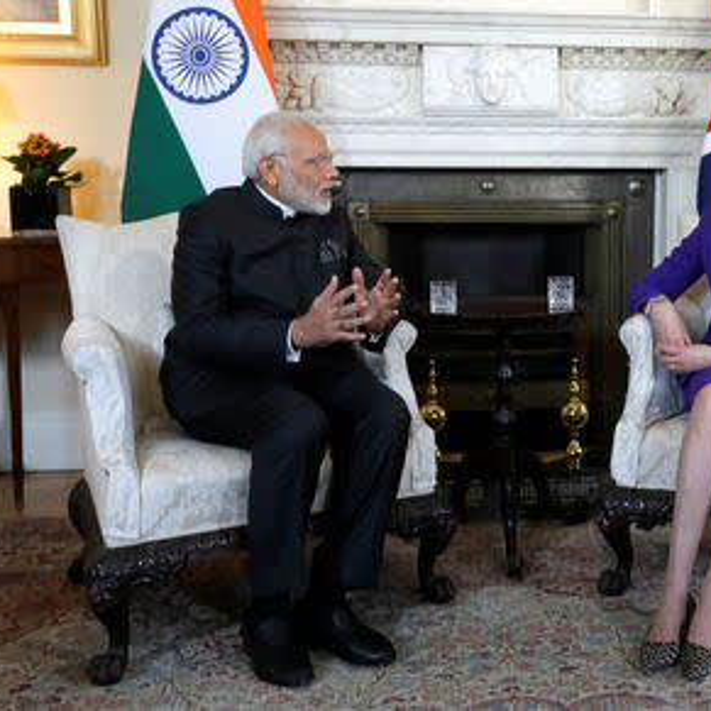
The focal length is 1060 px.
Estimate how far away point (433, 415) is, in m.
3.353
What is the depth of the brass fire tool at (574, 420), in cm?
343.6
